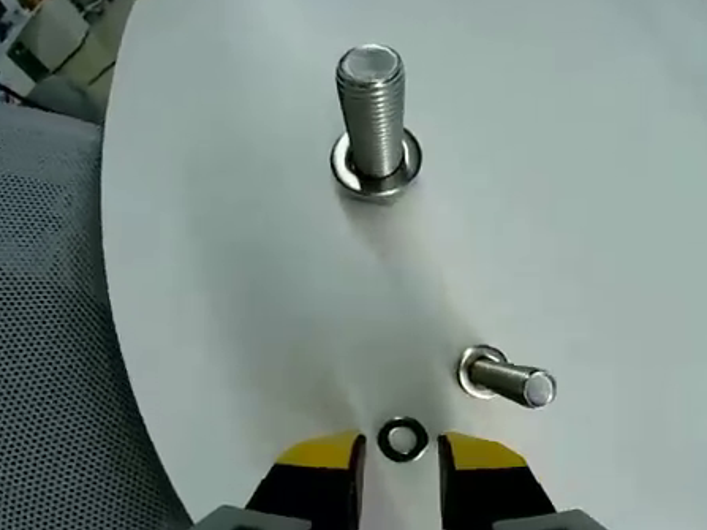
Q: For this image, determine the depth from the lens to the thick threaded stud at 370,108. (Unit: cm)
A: ~9.0 centimeters
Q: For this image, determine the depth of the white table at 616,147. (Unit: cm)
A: ~13.7 centimeters
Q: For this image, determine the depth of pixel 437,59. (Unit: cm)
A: ~16.0 centimeters
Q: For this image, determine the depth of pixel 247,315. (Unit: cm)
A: ~13.7 centimeters
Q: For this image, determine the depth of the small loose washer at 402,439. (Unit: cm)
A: ~11.8 centimeters
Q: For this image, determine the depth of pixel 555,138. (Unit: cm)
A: ~14.1 centimeters
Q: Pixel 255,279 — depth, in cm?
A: ~14.0 centimeters
